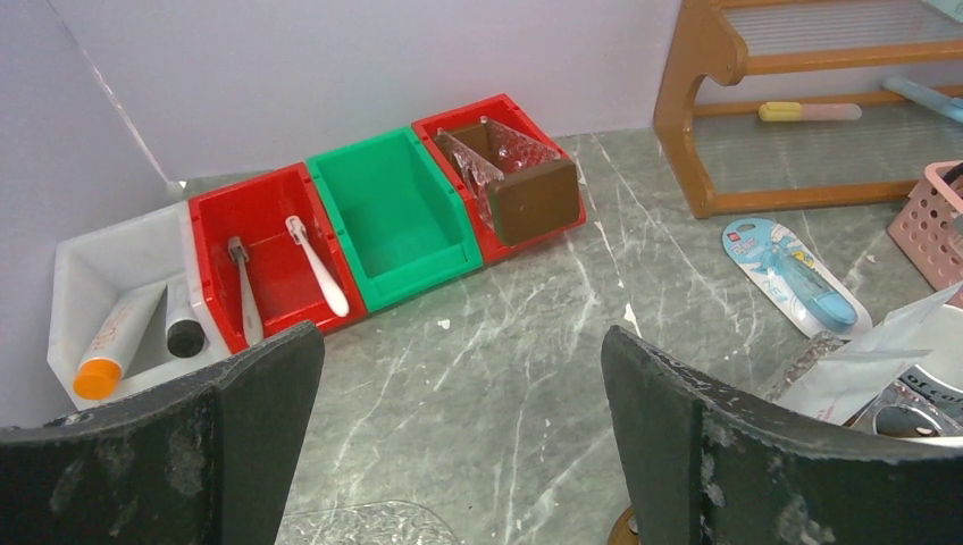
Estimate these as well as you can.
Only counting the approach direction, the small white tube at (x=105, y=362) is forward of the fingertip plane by 10.9cm.
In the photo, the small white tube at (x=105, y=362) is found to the left of the gripper.
